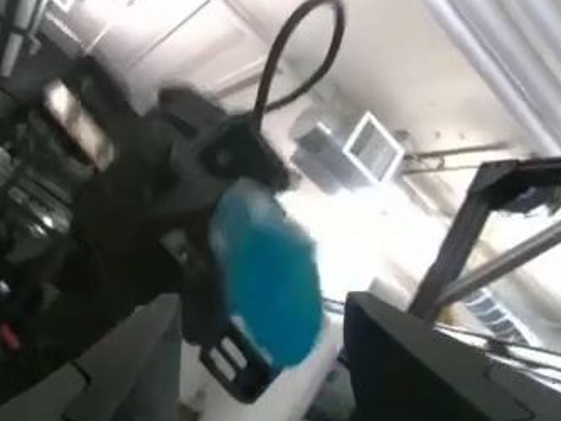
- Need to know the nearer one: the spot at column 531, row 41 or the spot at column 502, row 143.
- Closer: the spot at column 531, row 41
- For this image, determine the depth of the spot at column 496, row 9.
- I'd say 169 cm.
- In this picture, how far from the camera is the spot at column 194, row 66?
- 401 cm.
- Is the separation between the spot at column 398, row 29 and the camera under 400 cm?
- yes
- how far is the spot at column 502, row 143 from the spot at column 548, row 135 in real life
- Roughly 116 cm.
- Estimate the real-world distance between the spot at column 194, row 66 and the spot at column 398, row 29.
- Straight line: 176 cm.
